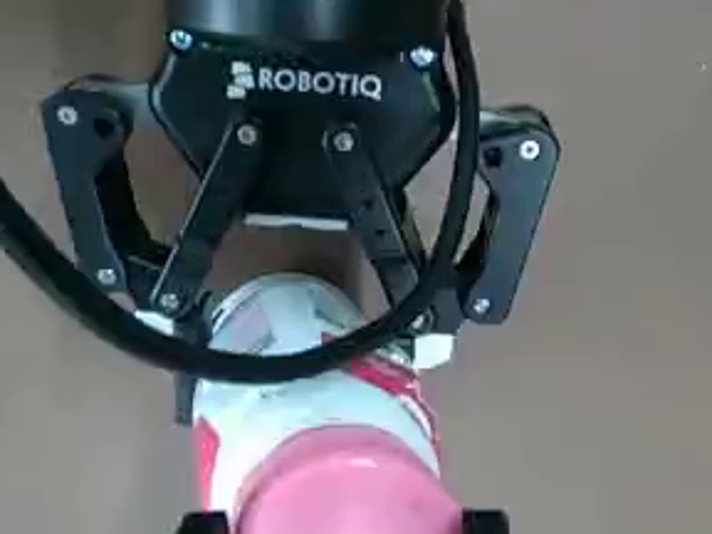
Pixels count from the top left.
Distance of the spot at <171, 423> from the lens?
A: 0.35 m
B: 0.08 m
C: 0.13 m
D: 0.21 m
Answer:
A: 0.35 m
Distance of the spot at <307, 164> from the lens?
A: 0.15 m
B: 0.23 m
Answer:
B: 0.23 m
Distance of the spot at <268, 206> from the lens?
A: 0.11 m
B: 0.05 m
C: 0.03 m
D: 0.24 m
Answer:
D: 0.24 m
